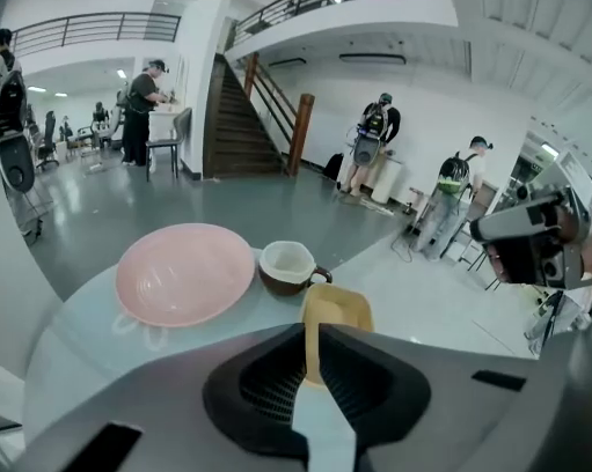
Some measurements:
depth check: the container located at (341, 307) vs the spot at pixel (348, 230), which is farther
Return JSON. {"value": "spot at pixel (348, 230)"}
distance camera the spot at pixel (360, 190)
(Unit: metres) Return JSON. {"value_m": 2.90}
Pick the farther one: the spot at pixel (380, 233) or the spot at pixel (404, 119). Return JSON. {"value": "spot at pixel (404, 119)"}
